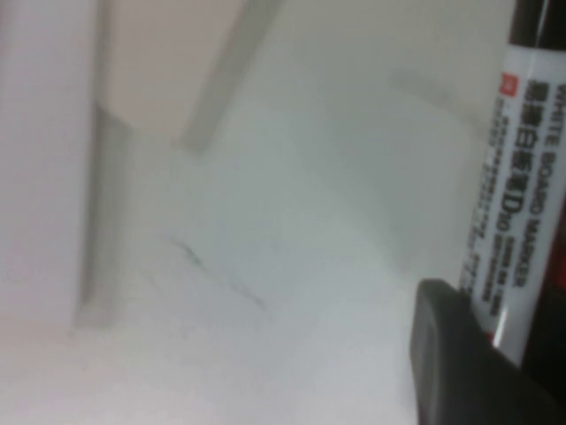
What's the depth of the point at (455, 17) in this frame (inches)? Answer: Roughly 4.9 inches.
Report the depth value at the point at (78, 54). Use inches. Answer: Roughly 5.2 inches.
So how far away from us is the point at (132, 124) in this picture (inches)? Answer: Roughly 5.4 inches.
Less than 8 inches from the camera: is that where the point at (189, 121) is? Answer: Yes.
Less than 13 inches between the lens and the point at (34, 139)? Answer: Yes.
